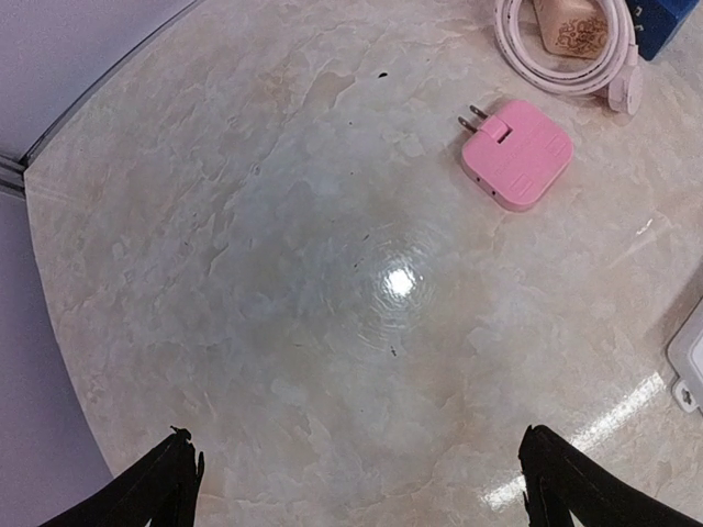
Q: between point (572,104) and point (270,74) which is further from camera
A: Point (270,74)
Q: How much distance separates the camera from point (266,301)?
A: Approximately 0.252 m
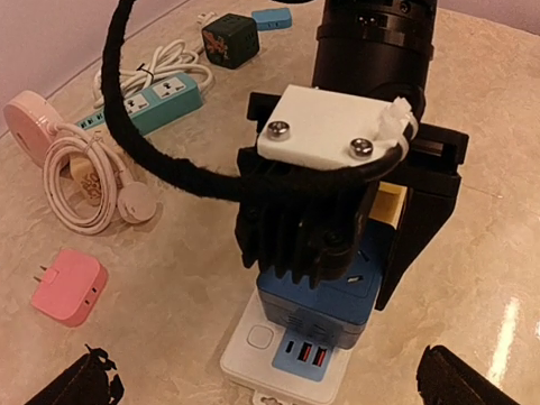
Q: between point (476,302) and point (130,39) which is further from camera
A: Point (130,39)
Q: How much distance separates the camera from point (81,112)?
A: Approximately 0.499 m
